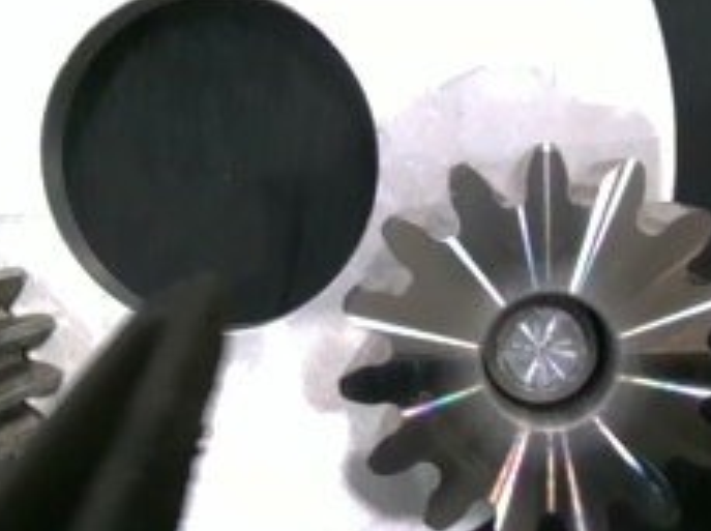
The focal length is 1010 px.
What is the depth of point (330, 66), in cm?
15.4
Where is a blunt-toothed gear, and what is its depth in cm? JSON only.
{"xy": [554, 374], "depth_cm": 12.6}
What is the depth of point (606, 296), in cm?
12.6
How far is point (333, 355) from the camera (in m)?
0.154
